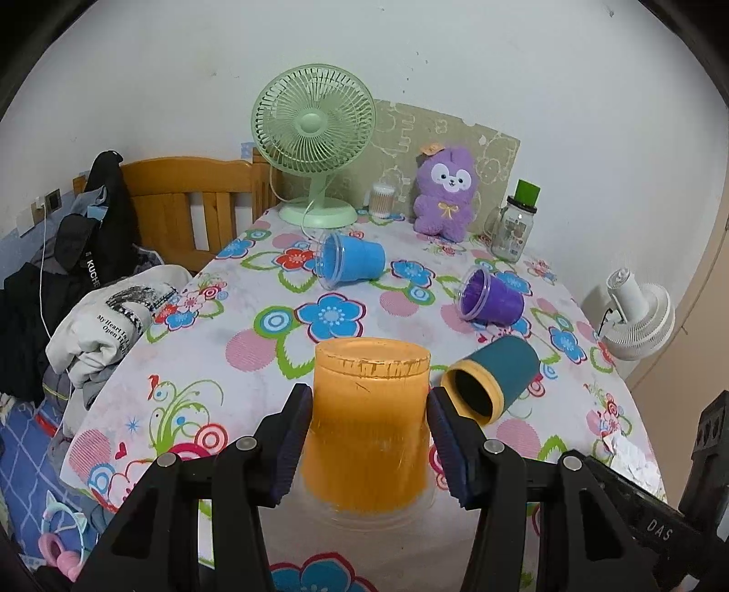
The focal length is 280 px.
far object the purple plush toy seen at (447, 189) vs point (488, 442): the purple plush toy seen at (447, 189)
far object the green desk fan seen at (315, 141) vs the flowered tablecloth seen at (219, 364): the green desk fan
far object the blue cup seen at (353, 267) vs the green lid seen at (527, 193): the green lid
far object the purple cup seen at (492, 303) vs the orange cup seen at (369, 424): the purple cup
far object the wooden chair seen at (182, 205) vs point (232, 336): the wooden chair seen at (182, 205)
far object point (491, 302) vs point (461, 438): point (491, 302)
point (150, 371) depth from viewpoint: 222 mm
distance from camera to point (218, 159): 588 mm
